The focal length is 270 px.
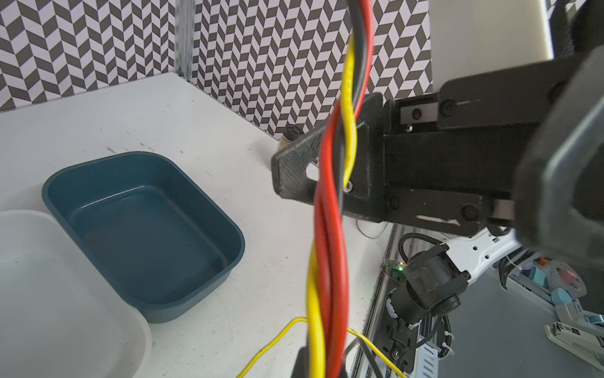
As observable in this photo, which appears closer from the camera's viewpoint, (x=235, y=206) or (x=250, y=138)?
(x=235, y=206)

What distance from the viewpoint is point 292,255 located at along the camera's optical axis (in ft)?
1.670

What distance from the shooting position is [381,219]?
14.8 cm

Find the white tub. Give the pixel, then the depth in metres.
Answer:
[2, 298], 0.328 metres

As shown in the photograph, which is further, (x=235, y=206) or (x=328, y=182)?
(x=235, y=206)

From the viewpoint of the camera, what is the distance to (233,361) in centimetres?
35.3

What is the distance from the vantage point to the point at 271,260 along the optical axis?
0.486 meters

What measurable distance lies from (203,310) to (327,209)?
0.386m

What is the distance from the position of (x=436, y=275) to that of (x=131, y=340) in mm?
416

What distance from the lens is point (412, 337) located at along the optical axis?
43.8 centimetres

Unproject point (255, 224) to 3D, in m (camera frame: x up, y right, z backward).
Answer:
(-0.068, -0.089, -0.536)

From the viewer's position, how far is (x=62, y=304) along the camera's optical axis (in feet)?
1.119

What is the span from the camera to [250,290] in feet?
1.421

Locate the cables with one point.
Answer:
[333,211]

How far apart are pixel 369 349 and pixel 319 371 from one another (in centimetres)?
41.2

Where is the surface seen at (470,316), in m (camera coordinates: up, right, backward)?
(-0.248, 0.352, -0.536)

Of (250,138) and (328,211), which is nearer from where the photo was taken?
(328,211)

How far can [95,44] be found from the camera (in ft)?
2.013

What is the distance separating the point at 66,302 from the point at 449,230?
44.1 cm

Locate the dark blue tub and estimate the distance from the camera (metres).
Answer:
[147,236], 0.444 metres
